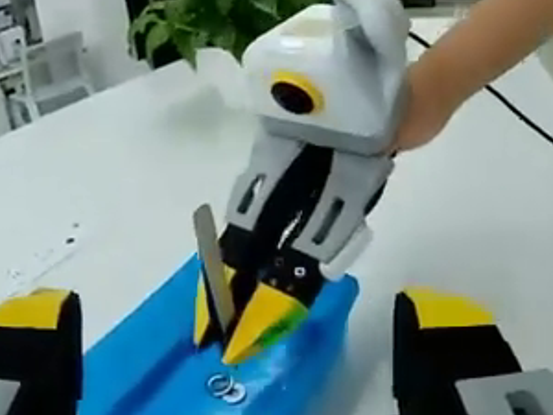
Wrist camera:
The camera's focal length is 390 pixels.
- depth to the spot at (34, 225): 42.6 cm
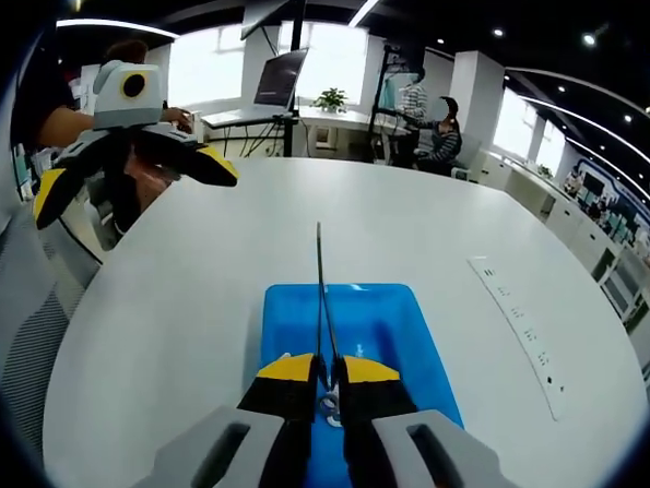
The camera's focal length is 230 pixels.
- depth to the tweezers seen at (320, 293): 18.0 cm
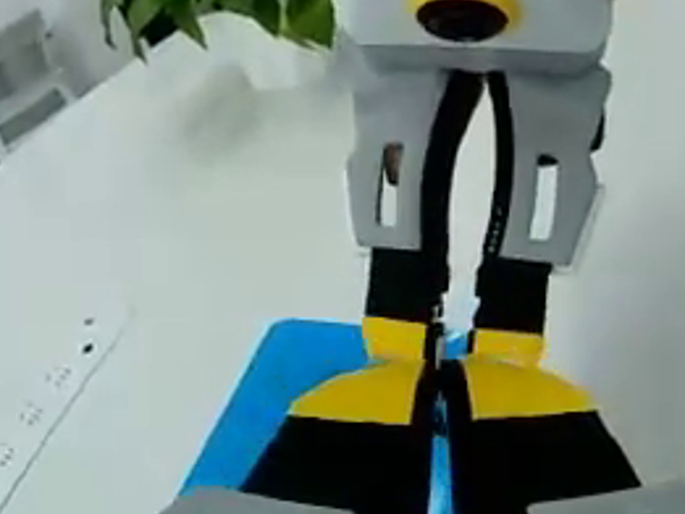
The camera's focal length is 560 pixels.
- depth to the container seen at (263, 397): 27.9 cm
